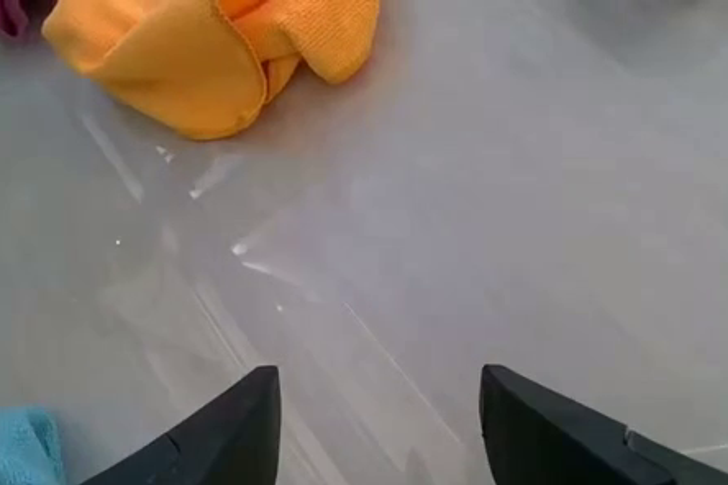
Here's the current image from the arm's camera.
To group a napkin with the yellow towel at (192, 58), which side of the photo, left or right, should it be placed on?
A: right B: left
B
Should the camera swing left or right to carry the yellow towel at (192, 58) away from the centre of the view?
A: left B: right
B
